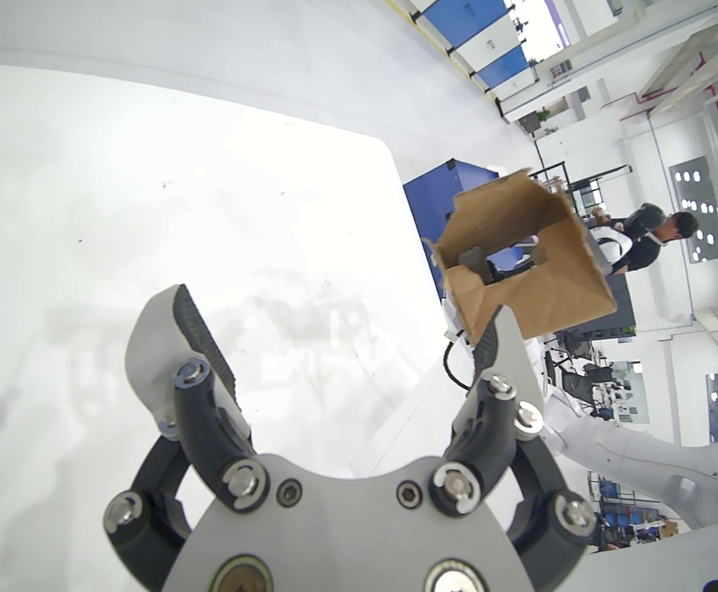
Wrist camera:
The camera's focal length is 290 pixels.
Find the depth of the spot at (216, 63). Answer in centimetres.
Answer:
121.3
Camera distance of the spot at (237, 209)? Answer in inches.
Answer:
15.3
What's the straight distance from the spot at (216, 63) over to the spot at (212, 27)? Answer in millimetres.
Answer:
208
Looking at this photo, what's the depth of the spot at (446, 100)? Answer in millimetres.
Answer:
3682
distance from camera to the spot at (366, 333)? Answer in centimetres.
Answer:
54.4
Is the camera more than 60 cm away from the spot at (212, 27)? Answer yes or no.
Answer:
Yes
